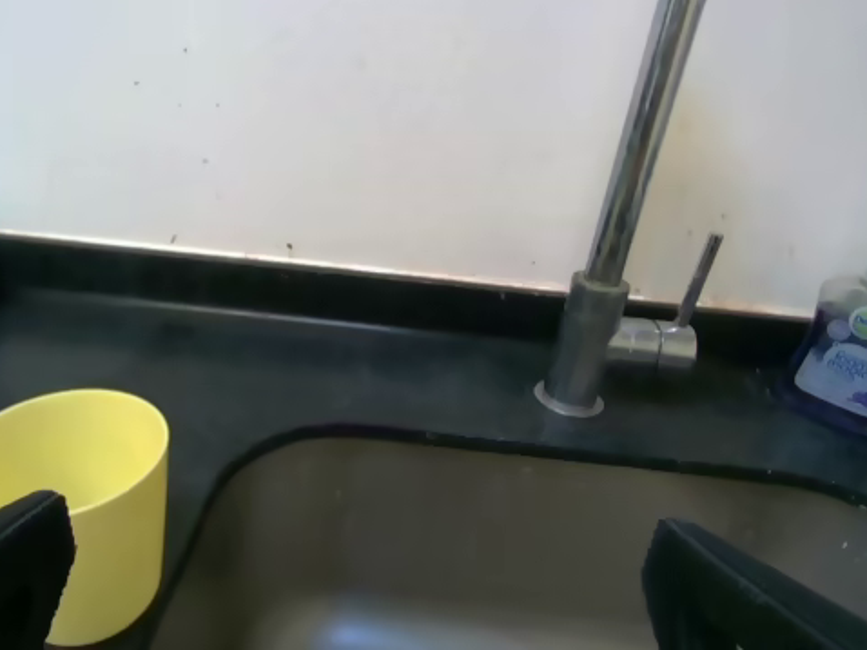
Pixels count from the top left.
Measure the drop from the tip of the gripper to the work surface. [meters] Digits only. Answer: 0.16
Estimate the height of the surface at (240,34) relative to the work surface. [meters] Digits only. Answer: 0.21
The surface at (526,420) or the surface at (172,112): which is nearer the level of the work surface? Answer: surface at (526,420)
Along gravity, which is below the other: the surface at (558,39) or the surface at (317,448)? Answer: surface at (317,448)
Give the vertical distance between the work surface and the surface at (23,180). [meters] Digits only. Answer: 0.09
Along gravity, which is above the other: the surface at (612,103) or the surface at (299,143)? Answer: surface at (612,103)
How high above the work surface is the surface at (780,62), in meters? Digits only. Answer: 0.22
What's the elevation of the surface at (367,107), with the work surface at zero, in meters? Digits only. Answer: 0.17
